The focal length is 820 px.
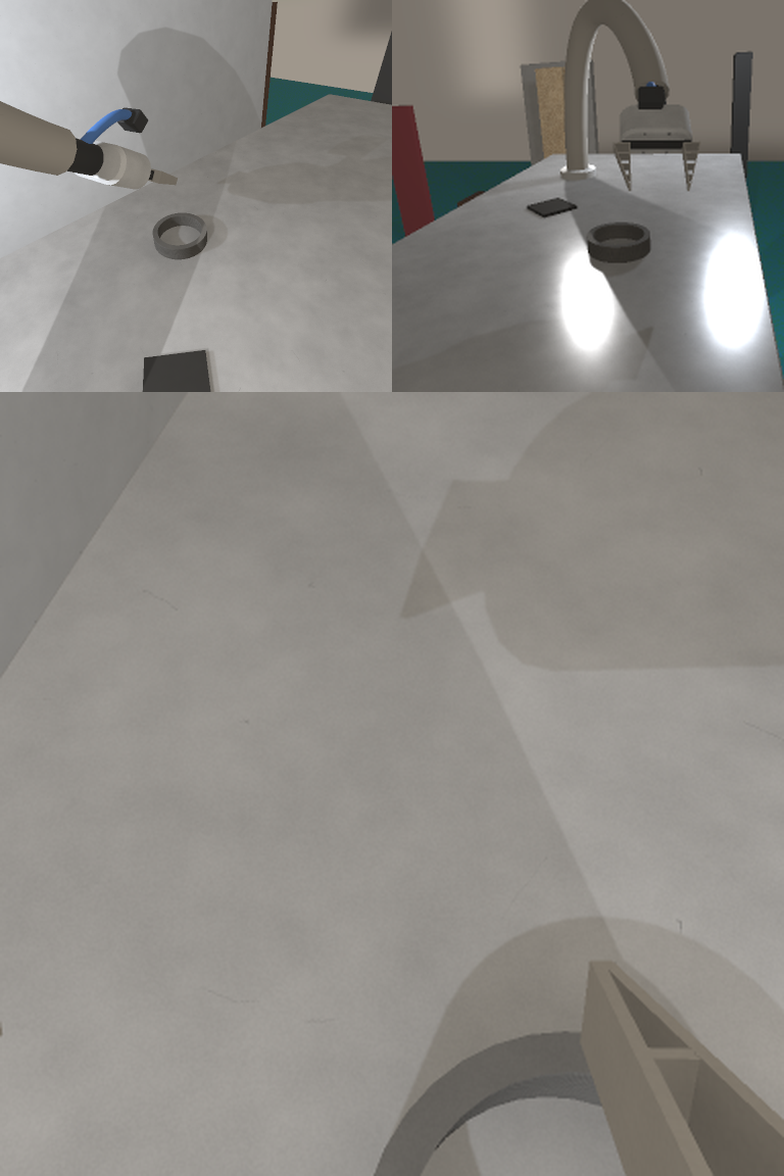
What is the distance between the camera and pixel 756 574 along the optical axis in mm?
301

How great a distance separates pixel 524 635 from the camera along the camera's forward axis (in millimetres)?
277

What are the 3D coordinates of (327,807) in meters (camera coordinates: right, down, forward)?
(-0.019, 0.007, 0.235)

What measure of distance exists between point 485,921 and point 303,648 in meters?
0.108

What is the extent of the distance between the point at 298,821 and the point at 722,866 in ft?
0.392

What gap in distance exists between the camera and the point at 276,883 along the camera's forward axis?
22.1cm

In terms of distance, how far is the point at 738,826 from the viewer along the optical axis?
24.2 cm

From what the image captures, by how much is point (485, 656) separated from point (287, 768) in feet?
0.255

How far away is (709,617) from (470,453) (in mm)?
115

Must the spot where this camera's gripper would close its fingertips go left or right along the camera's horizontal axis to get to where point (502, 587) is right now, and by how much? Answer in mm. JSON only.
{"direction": "right", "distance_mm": 52}

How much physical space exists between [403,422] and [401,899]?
215mm

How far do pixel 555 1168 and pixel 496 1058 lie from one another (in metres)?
0.034

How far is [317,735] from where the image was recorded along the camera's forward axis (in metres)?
0.248

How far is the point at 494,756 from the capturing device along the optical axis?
24.9cm

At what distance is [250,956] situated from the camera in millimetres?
209

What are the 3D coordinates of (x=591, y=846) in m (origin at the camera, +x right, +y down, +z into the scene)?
(0.056, 0.018, 0.234)

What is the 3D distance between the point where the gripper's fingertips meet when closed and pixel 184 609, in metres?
0.198

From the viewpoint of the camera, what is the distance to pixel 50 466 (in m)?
0.811

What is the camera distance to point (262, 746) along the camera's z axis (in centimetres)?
24.5

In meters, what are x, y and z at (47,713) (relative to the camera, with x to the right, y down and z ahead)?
(-0.105, -0.021, 0.246)
